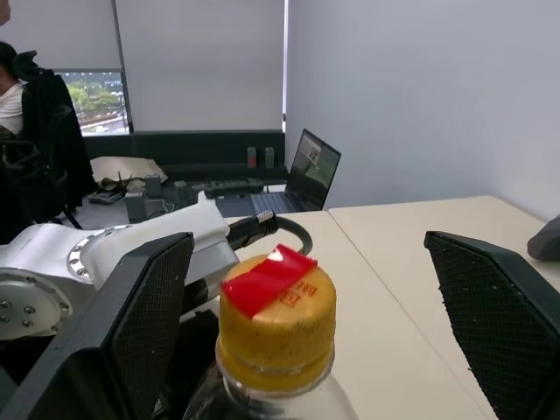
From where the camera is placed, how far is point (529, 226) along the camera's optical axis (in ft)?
2.177

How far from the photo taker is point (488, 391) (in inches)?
2.93

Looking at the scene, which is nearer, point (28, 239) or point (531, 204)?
point (28, 239)

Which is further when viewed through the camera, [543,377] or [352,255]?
[352,255]

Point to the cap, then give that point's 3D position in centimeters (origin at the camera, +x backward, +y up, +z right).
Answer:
[276,324], at (-7.8, -2.5, 0.1)

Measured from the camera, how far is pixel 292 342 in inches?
3.11

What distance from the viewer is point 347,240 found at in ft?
1.990

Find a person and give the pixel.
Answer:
(10, 107)

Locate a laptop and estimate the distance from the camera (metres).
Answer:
(311,166), 0.969 metres

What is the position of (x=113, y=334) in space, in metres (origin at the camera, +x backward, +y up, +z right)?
(-0.058, -0.021, -0.027)

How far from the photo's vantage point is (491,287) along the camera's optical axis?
0.240 feet

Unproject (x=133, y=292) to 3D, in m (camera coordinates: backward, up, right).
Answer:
(-0.066, -0.015, -0.027)

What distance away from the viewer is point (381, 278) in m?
0.500

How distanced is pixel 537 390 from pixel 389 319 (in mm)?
386

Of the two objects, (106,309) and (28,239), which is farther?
(28,239)

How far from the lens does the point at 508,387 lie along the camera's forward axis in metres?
0.068

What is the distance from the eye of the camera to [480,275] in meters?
0.077

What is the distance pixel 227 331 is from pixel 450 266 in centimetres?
6.0

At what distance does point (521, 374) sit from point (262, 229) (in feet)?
0.359

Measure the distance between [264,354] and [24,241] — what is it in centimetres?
20.7
